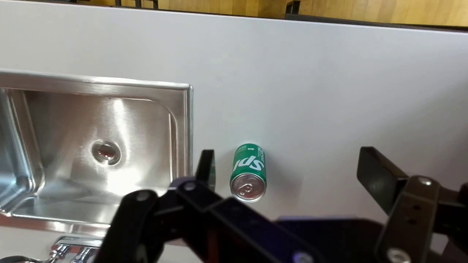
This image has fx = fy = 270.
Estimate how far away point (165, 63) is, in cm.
45.1
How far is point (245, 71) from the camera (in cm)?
44.6
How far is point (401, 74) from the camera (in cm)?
43.0
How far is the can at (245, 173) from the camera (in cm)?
45.3
